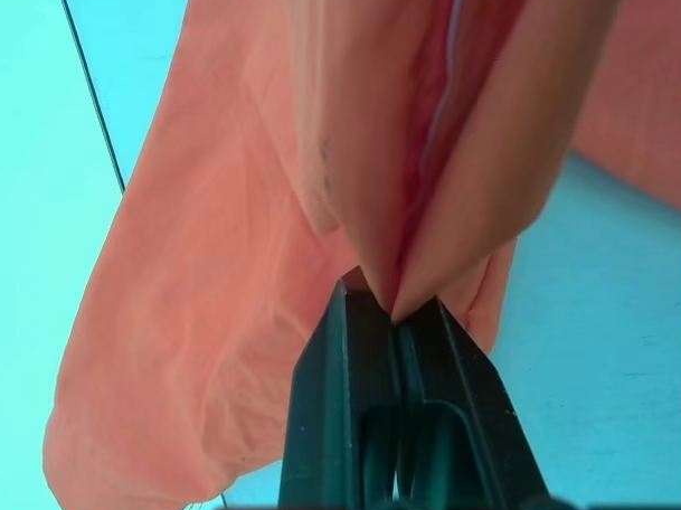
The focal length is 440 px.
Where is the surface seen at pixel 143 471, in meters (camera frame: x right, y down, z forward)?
(-0.086, 0.094, 0.187)

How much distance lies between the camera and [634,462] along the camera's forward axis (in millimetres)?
150

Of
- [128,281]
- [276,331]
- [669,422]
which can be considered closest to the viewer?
[276,331]

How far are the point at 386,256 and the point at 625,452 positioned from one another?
13.8 cm

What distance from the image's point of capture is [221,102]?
0.16m

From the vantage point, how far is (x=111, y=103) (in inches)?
8.29

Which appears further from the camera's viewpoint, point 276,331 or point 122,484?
point 122,484

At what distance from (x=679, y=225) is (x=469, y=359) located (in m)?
0.11

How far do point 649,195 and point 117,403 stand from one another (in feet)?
0.72

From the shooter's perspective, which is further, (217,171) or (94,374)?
(94,374)

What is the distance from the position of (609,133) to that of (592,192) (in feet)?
0.07

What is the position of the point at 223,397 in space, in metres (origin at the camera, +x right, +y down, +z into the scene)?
(-0.039, 0.048, 0.145)

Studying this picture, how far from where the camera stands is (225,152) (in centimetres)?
15.9

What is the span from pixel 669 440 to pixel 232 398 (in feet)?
0.48

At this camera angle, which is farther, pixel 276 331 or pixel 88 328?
pixel 88 328

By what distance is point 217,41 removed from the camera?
0.549ft

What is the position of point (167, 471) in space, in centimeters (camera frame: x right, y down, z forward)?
(-7.4, 9.2, 18.3)

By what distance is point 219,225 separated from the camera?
0.16m

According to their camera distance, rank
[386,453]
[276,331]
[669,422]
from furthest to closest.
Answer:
[669,422] → [276,331] → [386,453]

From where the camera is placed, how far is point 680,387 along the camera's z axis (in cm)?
14.4

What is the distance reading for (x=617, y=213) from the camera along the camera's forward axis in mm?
144

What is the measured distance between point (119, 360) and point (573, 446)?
0.18 metres

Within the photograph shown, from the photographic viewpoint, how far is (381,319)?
7.1 cm
